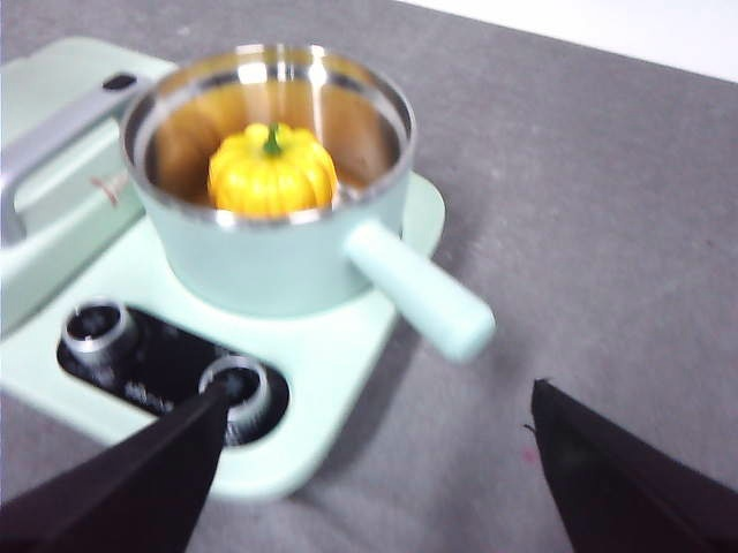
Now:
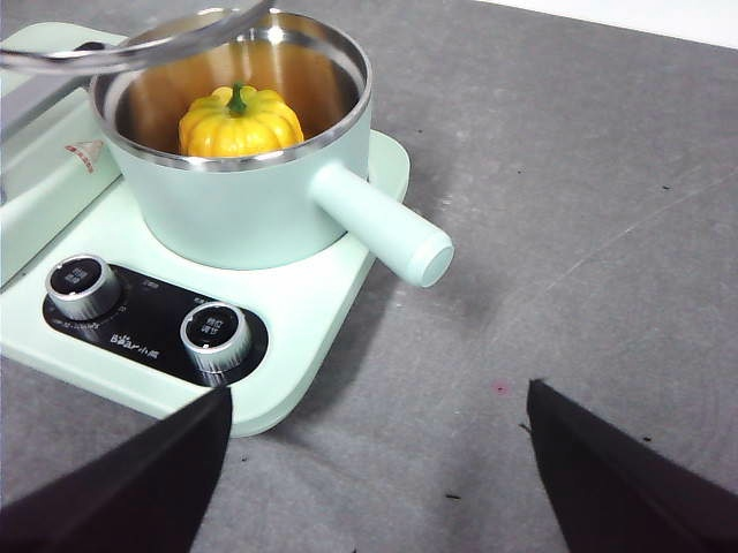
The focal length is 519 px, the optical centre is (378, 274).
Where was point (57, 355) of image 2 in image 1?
[70, 403]
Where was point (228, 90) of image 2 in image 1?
[263, 129]
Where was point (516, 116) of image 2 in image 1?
[553, 156]
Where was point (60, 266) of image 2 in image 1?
[77, 309]
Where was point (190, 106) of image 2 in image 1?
[222, 143]
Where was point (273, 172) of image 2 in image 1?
[307, 228]
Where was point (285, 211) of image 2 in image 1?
[315, 265]
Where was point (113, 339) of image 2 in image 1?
[127, 386]
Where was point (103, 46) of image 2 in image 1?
[134, 80]
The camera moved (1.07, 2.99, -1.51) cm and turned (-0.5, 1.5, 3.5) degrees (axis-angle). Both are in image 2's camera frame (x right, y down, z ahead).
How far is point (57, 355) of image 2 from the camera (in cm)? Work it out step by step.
Match in image 1: (70, 403)
Lens distortion: small
With the camera's turn undone = (70, 403) rotated by (0.5, -1.5, -3.5) degrees = (61, 419)
Shift in y = 419 - 355 = 64 px
Pixels from centre = 419 - 274 = 145 px
Depth = (focal length * move down - pixels from centre * move ahead) / shift = (519 * 2.99 - 145 * (-1.51)) / 64 = (1551.81 - (-218.95)) / 64 = 1770.76 / 64 = 27.7 cm
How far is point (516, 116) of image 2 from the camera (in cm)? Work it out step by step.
Match in image 1: (553, 156)
Lens distortion: small
With the camera's turn undone = (553, 156) rotated by (0.5, -1.5, -3.5) degrees = (531, 142)
Shift in y = 142 - 116 = 26 px
Pixels from centre = 142 - 274 = -132 px
Depth = (focal length * move down - pixels from centre * move ahead) / shift = (519 * 2.99 - (-132) * (-1.51)) / 26 = (1551.81 - 199.32) / 26 = 1352.49 / 26 = 52.0 cm
